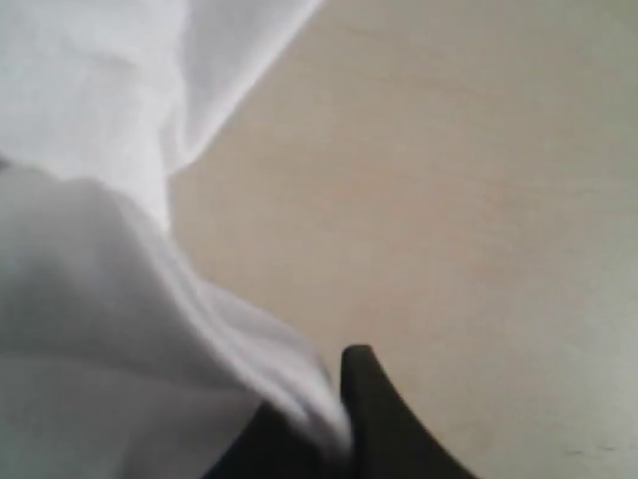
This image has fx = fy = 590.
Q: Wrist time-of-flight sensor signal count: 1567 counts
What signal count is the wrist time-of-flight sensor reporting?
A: 1567 counts
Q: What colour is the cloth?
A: The cloth is white, looking greyish in the shaded parts.
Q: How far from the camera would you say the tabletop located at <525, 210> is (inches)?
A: About 7.6 inches from the camera.
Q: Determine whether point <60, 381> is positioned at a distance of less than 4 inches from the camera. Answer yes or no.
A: no
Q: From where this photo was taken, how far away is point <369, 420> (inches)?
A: It's about 3.5 inches away.
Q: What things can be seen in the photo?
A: Cloth, a flat surface, dark gripper tips
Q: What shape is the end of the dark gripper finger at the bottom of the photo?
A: Tapered, narrowing towards the tip
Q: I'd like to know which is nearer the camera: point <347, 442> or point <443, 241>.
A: Should be point <347, 442>.
